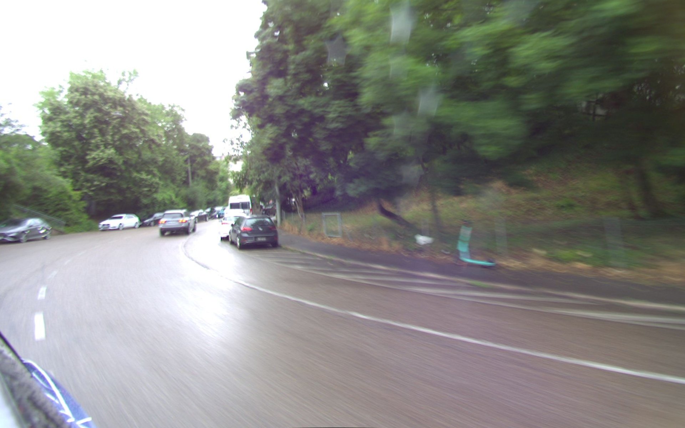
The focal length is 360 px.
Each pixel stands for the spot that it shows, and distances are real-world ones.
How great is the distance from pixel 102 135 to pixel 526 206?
1551 inches

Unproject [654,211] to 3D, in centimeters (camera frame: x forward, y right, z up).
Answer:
(1195, 1064, 4)

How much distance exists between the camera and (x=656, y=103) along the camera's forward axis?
7204 mm

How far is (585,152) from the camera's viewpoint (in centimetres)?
2015

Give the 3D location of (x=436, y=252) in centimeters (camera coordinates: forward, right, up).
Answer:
(1086, 303, -118)

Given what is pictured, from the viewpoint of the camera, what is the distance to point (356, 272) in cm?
1052

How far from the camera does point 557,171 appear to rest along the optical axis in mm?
19316

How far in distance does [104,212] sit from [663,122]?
44.4m

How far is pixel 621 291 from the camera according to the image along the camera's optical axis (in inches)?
272

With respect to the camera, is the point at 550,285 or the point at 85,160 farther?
the point at 85,160

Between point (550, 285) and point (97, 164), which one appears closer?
point (550, 285)

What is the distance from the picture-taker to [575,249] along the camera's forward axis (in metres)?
8.71

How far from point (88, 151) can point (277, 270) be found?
3652 centimetres

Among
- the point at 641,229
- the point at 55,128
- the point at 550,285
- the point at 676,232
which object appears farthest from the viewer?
the point at 55,128

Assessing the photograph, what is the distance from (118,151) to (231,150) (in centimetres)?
2255

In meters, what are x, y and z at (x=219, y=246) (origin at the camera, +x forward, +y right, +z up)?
(18.91, -6.26, -1.76)

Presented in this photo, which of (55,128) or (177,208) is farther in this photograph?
(177,208)

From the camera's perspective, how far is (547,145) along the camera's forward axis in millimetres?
9476

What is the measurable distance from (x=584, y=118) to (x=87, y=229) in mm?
40212

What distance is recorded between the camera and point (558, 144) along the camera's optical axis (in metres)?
9.25

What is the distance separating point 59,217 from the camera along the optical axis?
3258cm

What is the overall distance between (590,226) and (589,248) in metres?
2.81

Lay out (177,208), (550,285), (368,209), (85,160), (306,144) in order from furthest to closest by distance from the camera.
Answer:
(177,208)
(85,160)
(368,209)
(306,144)
(550,285)
